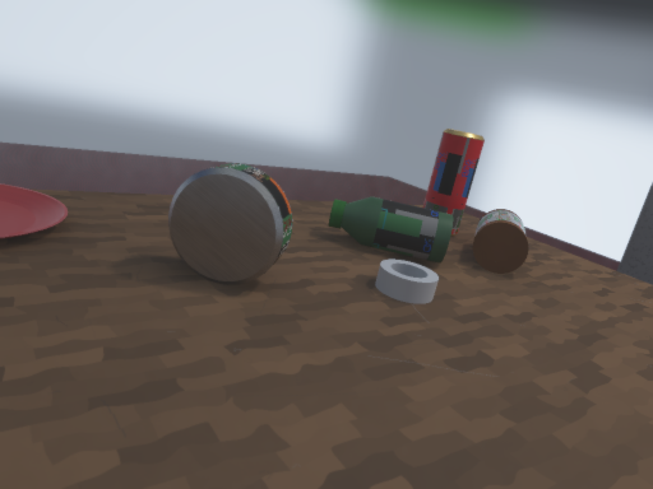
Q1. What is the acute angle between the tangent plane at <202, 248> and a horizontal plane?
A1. 90 deg

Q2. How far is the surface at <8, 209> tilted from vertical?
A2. 89 deg

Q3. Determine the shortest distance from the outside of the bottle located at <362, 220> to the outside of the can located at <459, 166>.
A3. 9.5 cm

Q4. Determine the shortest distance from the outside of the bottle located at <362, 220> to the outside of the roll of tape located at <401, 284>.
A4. 6.2 cm

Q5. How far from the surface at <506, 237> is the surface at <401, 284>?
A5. 18.2 cm

